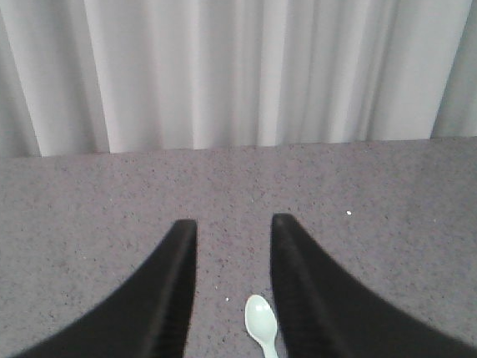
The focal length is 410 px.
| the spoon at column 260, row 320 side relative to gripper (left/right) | right |
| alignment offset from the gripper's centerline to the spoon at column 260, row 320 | 0.035 m right; 0.267 m down |
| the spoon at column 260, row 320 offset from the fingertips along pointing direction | 0.240 m |
